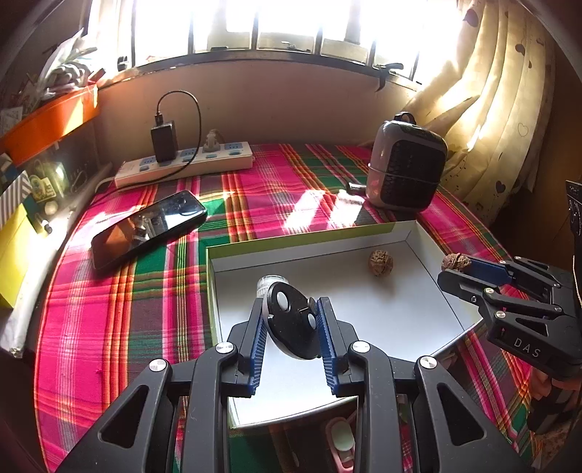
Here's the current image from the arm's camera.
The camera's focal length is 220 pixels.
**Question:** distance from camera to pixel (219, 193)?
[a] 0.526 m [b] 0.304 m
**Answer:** [b]

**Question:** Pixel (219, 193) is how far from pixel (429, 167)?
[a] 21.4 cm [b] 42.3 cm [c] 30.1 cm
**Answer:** [c]

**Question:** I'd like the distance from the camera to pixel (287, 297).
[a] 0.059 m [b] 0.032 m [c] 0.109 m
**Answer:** [c]

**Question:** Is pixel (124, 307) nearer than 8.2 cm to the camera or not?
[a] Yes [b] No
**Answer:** [b]

